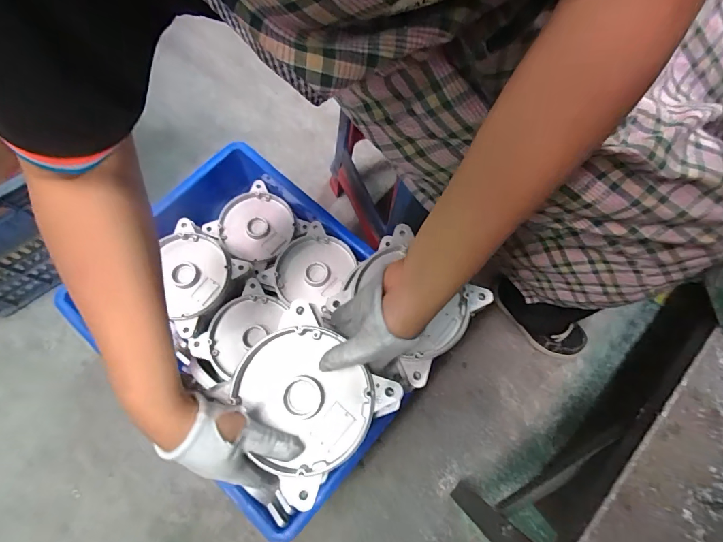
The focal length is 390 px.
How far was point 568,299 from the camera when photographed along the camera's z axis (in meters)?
0.642

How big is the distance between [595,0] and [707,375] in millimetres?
459

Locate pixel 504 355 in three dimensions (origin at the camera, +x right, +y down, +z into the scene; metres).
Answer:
(0.331, 0.194, 0.911)

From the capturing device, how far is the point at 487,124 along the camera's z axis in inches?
11.12

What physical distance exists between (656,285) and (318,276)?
49.2 cm

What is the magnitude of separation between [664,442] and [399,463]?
53.6 cm

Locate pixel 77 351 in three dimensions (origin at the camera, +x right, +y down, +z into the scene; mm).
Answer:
(-673, 191, 933)

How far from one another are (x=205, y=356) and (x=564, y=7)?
23.73 inches

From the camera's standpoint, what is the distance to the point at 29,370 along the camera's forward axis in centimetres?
90.9

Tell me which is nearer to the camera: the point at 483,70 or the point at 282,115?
the point at 483,70

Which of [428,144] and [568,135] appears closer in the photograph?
[568,135]

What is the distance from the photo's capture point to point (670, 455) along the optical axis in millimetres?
433

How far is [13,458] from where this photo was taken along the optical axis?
0.833m

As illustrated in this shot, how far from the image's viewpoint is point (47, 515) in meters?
0.815

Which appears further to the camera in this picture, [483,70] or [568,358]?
[568,358]

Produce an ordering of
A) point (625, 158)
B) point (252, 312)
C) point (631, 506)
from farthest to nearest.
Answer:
point (252, 312)
point (631, 506)
point (625, 158)

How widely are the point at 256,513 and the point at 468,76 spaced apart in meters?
0.602

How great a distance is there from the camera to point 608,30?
0.218 metres

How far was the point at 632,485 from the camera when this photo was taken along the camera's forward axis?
0.420 metres

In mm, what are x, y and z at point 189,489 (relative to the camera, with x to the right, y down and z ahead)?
(-372, 474, 854)

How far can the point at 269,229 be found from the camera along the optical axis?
0.754m

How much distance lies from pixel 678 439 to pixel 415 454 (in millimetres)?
516

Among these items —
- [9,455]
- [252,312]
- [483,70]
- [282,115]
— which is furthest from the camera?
[282,115]
